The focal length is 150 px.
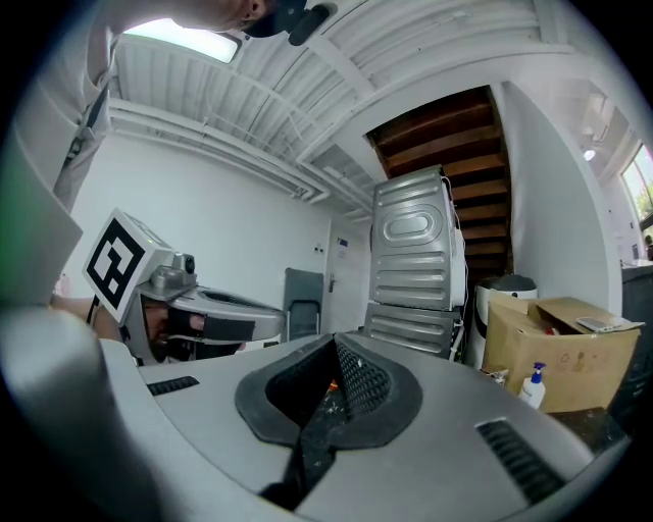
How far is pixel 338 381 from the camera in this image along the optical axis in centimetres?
9.4

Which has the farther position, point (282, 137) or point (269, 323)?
point (282, 137)

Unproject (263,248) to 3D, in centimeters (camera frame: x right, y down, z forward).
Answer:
(-88.7, -14.2, 188.3)

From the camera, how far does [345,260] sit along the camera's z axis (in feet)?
9.714

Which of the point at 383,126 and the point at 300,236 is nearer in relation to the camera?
the point at 383,126

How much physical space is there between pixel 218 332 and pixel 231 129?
234.2 centimetres

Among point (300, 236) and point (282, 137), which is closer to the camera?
point (282, 137)

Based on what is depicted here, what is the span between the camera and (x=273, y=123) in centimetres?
133.1

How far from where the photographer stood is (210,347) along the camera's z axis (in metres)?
0.108

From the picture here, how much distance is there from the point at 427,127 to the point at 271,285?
7.942ft

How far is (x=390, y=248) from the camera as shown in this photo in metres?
0.876

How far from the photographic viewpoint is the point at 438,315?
63.0 centimetres

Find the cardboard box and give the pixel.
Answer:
[556,342]

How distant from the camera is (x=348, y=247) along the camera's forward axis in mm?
3050

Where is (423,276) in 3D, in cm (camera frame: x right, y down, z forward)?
(46.5, 9.0, 71.6)

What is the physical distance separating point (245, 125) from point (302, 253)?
1.849m

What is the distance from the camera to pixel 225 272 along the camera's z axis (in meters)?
1.542

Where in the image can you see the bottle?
[531,386]

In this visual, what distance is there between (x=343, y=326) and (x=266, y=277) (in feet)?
5.761
